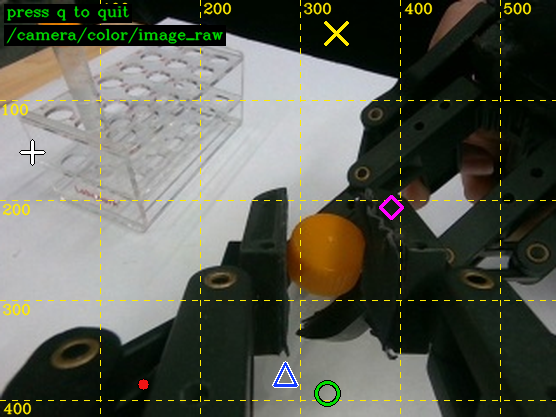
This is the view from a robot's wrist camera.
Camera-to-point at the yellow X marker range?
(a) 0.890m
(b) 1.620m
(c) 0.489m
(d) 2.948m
a
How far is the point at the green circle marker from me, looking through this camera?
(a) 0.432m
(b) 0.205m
b
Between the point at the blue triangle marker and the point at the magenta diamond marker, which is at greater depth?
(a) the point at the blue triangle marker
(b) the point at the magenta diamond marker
a
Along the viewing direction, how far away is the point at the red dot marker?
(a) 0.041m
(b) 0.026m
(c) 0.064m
c
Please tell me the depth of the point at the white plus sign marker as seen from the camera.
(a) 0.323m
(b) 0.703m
a
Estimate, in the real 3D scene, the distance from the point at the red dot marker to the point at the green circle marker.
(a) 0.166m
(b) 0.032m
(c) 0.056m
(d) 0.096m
a
